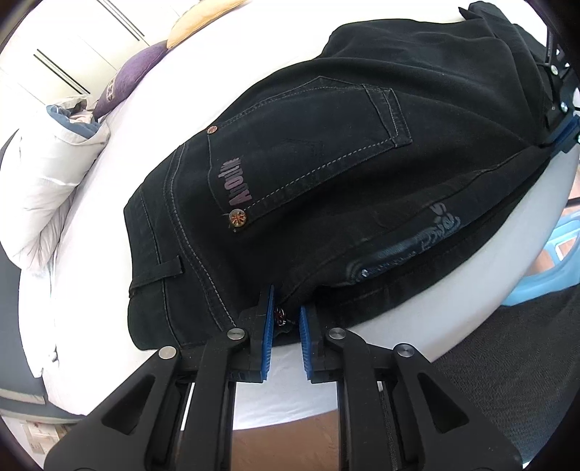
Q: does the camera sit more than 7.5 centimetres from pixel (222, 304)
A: Yes
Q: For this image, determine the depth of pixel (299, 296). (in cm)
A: 12.9 centimetres
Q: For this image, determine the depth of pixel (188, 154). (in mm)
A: 211 millimetres
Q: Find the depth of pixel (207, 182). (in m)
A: 0.183 metres
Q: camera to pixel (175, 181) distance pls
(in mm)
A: 199 millimetres
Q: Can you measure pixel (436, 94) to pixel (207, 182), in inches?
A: 9.4 inches
